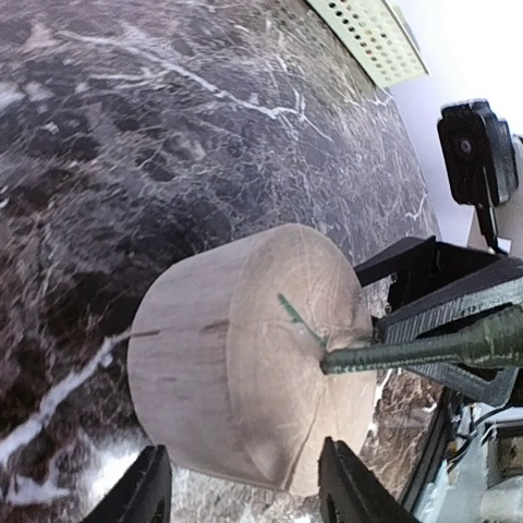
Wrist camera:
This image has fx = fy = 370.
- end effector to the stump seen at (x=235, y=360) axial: 0.012 m.
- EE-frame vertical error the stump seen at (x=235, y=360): 0.027 m up.
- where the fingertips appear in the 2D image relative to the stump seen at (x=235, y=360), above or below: Below.
